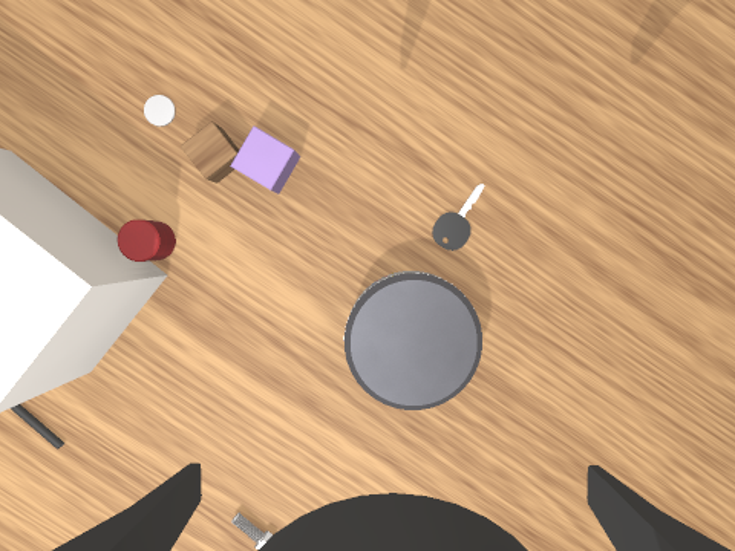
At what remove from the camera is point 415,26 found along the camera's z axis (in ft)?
1.162

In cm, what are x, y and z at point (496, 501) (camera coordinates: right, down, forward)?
(8.8, 15.4, 37.1)

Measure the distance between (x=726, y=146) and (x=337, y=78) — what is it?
0.852 feet

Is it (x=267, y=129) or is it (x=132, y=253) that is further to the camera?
(x=267, y=129)

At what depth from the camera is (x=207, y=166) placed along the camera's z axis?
337 millimetres

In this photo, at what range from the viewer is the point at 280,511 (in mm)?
375

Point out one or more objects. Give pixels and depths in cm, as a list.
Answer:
- can [412, 340]: 33.1 cm
- bolt [251, 530]: 36.7 cm
- coin [160, 110]: 35.9 cm
- cube [265, 159]: 33.3 cm
- key [455, 225]: 35.8 cm
- cylinder [146, 241]: 33.8 cm

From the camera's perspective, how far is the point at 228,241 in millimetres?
365

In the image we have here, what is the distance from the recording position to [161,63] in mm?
359

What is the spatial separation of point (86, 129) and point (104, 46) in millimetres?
54

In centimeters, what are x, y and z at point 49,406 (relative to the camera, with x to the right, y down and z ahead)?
(-21.2, 8.8, 37.4)

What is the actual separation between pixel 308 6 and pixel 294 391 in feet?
0.824

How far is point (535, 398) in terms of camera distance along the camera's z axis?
1.203 ft

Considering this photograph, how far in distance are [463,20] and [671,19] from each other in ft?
0.445

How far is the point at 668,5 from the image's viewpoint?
350 mm

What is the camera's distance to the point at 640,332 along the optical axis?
1.190ft
